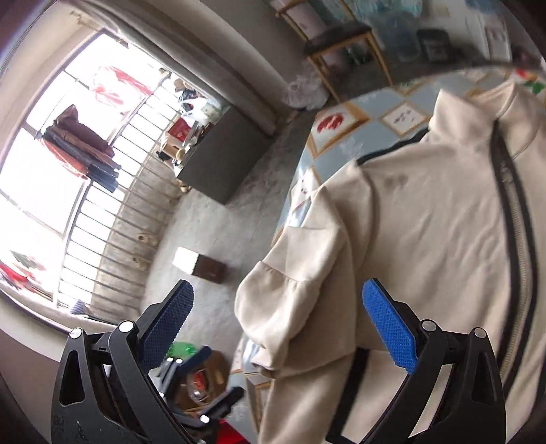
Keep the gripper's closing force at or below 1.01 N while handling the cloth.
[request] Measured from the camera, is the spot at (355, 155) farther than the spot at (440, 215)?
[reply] yes
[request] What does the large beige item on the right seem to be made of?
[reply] Fabric
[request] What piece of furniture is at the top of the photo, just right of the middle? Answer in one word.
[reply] Chair
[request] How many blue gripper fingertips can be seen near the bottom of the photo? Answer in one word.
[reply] One
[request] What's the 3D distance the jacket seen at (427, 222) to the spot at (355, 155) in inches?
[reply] Roughly 6.4in in a straight line.
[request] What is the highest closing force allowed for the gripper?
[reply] The highest closing force allowed is 1.01 N.
